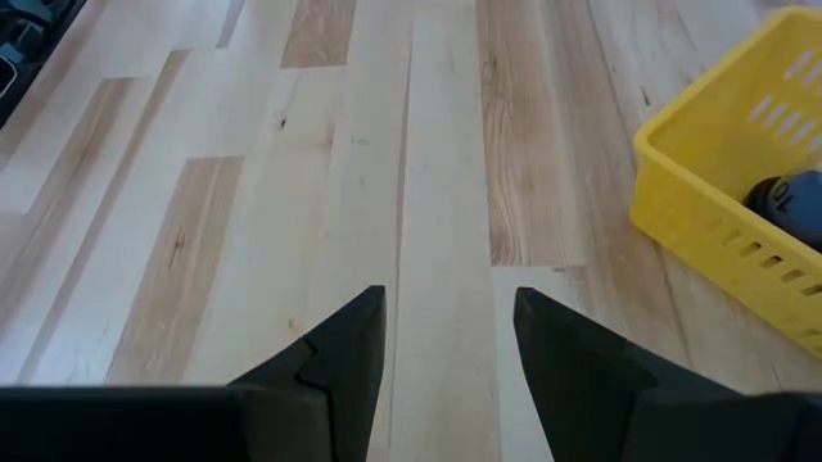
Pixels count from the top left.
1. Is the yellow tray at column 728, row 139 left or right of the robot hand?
right
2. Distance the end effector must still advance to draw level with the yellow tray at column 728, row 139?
4.8 inches
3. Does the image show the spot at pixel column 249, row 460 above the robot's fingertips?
no
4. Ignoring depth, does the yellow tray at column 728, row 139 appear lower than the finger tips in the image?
no
